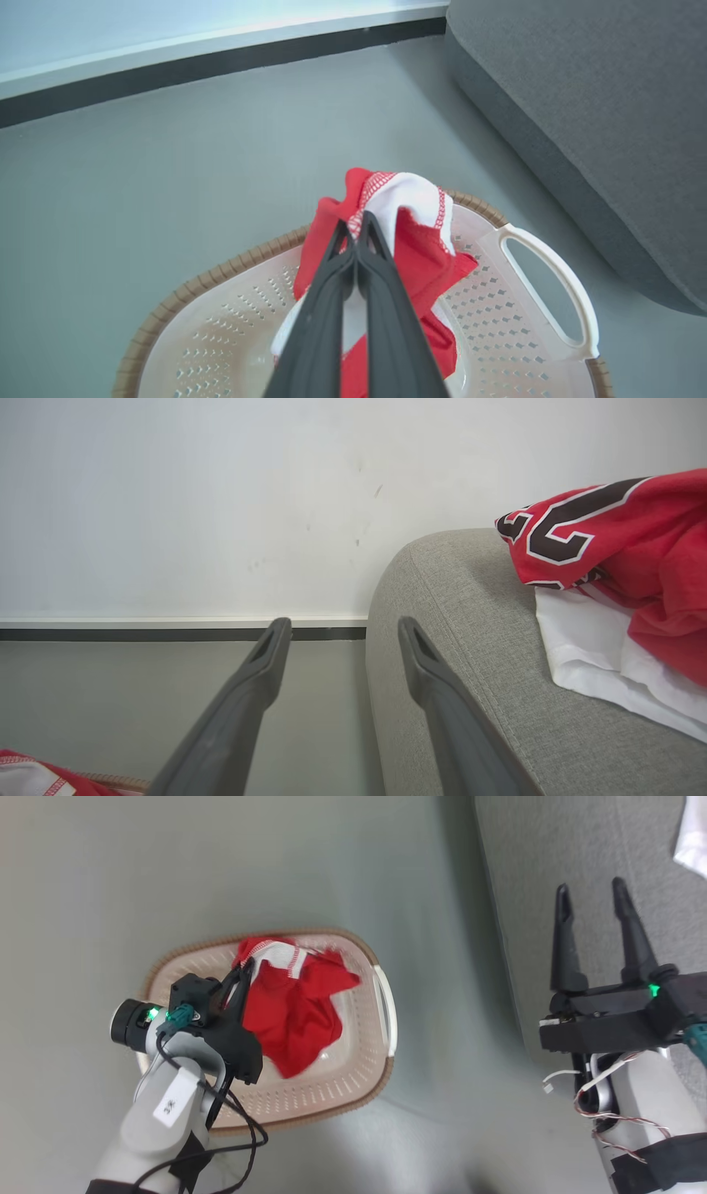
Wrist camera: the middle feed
Depth of the spot at pixel x=541, y=671 from the viewer, in centimetres? No need to be exact. -> 17
Which one is closer up, the spot at pixel x=503, y=611 or the spot at pixel x=431, y=519? -> spot at pixel x=503, y=611
In terms of distance to the camera, which is greater: the spot at pixel x=68, y=562 or the spot at pixel x=574, y=624? -> spot at pixel x=68, y=562
What's the depth to the spot at pixel x=222, y=561, in centimetres? No need to be exact. -> 49
What's the range from the camera to the spot at pixel x=57, y=532, in centimetres? No need to be exact. -> 44
Estimate how far the spot at pixel x=503, y=611 lies from the spot at pixel x=431, y=519 in the physical scene. Measure in centimetres. No need to be exact. -> 31
